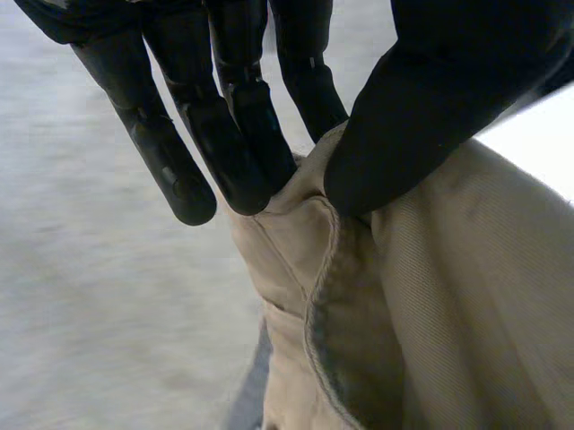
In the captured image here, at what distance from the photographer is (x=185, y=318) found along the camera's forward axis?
0.611 m

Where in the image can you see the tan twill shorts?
[448,313]

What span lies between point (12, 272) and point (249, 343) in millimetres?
395

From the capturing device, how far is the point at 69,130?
2.027 ft

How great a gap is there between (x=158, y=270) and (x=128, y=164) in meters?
0.204

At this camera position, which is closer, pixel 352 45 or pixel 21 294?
pixel 21 294

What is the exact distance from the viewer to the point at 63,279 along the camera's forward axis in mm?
548

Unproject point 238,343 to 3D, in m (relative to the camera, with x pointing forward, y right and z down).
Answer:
(0.639, -0.090, 0.229)

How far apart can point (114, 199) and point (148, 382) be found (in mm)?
314

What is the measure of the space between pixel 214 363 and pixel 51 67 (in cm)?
61.0

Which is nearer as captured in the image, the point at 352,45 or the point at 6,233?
the point at 6,233

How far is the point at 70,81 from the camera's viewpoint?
644 mm

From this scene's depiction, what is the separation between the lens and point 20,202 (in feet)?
1.813

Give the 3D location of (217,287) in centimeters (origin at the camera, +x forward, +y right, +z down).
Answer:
(65.3, -13.0, 12.8)

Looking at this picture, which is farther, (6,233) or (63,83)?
(63,83)

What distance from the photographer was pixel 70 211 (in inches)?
22.84

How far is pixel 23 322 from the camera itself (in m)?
0.510

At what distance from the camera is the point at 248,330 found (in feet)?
2.149
